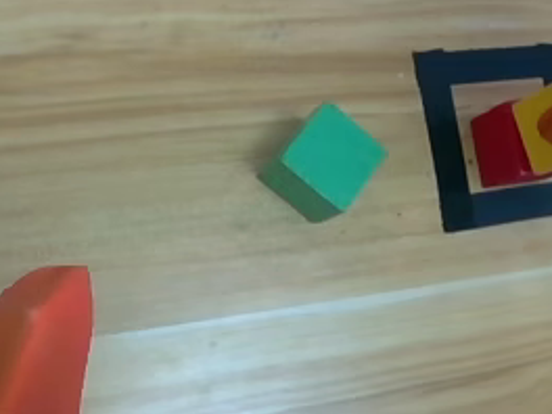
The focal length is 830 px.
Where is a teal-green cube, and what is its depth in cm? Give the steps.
Position in the image: (327, 164)
Edges: (291, 204), (361, 126)
Size in pixels = √((361 − 291)² + (204 − 126)²) = 105 px
True size ≈ 5.2 cm
Depth = focal length × true size / size in pixels = 830 × 5.2 / 105 = 41.1 cm
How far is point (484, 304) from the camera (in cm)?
45.3
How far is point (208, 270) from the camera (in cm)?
40.9
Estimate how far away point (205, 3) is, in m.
0.427
